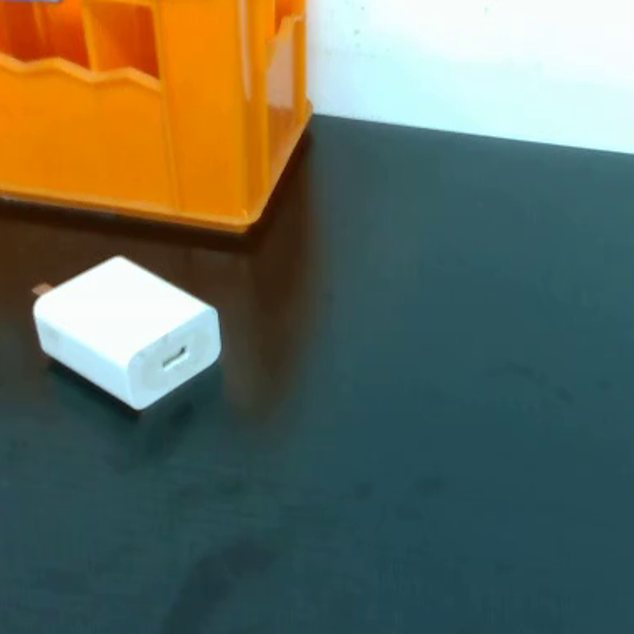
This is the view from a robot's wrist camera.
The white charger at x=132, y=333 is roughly 2.5 inches across.
